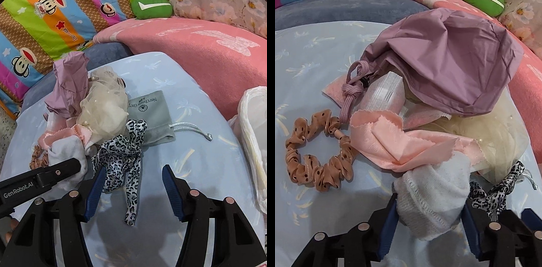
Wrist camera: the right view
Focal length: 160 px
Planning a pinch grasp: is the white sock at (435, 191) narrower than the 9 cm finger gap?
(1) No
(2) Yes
2
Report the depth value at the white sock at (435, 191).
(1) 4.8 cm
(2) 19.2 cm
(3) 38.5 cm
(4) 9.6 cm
4
